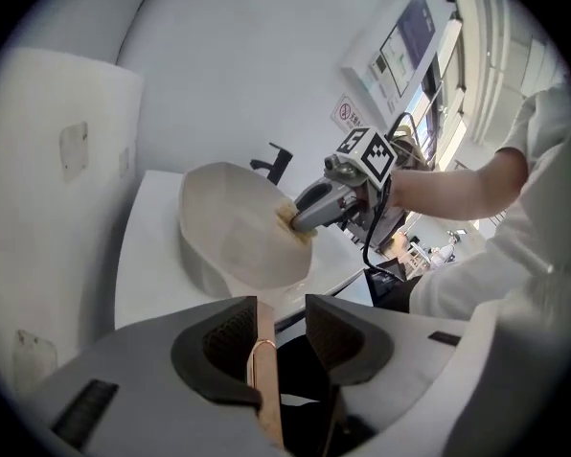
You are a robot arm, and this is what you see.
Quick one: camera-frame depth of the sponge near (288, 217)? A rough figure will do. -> 0.21 m
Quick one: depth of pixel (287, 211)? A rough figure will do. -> 0.21 m
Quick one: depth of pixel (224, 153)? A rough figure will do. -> 0.39 m
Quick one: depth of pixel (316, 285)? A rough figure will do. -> 0.32 m
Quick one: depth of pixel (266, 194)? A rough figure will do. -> 0.40 m
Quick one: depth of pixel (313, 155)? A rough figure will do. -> 0.57 m
